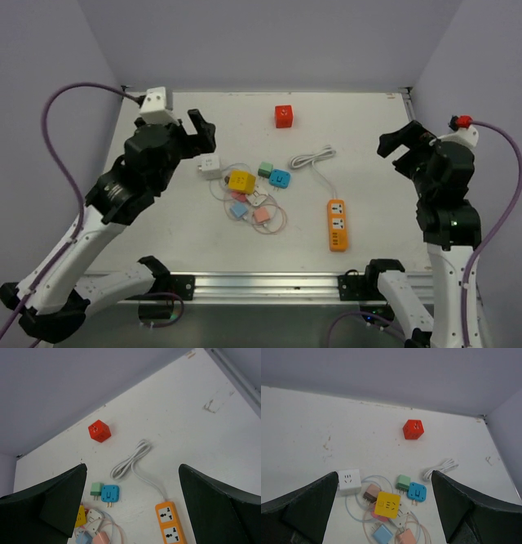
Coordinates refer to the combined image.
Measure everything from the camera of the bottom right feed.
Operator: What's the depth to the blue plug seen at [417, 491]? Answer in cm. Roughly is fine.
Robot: The depth is 53 centimeters.
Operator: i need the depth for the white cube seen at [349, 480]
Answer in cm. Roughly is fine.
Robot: Somewhere near 44 centimeters.
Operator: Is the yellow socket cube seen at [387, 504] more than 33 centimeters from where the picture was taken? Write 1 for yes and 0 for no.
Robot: 1
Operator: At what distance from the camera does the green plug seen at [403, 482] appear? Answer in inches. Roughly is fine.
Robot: It's 21 inches away.
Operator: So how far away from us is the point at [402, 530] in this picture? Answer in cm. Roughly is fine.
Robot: 48 centimeters, roughly.
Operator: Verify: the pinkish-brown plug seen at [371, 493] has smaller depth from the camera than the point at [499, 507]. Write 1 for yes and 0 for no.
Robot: 0
